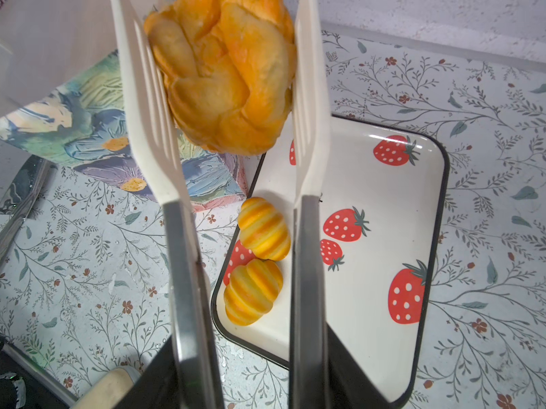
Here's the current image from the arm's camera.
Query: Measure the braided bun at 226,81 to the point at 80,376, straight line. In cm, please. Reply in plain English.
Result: Close to 46.3 centimetres.
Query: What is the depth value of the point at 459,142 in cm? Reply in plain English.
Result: Depth: 37.4 centimetres.
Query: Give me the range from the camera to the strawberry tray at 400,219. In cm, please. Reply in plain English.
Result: I'd say 34.8 centimetres.
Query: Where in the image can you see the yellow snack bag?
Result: I can't see the yellow snack bag here.
